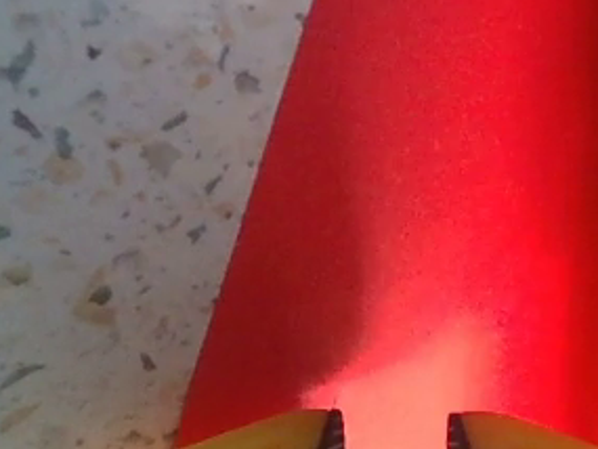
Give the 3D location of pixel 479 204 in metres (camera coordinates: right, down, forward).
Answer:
(0.020, -0.002, 0.091)

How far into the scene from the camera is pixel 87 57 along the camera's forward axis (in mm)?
66

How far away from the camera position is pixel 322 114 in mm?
79

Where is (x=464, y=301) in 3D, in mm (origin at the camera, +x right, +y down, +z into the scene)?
(20, 9, 98)

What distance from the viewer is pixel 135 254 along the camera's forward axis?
7.7cm

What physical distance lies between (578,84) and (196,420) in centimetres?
5.6

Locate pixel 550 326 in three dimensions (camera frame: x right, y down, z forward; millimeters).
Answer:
(33, 13, 106)

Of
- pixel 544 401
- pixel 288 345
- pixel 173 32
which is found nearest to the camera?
pixel 173 32

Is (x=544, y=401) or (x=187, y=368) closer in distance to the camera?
(x=187, y=368)

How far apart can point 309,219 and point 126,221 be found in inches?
0.75

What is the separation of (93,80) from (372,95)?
27 mm

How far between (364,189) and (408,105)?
0.01m

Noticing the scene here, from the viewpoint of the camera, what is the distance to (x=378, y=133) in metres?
0.08

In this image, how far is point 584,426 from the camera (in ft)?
0.40

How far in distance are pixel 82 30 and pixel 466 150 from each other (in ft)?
0.14

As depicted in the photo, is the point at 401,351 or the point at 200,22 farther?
the point at 401,351

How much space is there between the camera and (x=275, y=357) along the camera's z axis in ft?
0.30

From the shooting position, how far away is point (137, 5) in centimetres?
6.5

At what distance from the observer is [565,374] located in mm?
114

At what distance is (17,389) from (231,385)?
0.02 metres

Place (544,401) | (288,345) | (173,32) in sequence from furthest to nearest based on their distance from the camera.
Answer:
(544,401) > (288,345) > (173,32)

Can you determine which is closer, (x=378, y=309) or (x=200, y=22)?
(x=200, y=22)

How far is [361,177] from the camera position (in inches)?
3.33
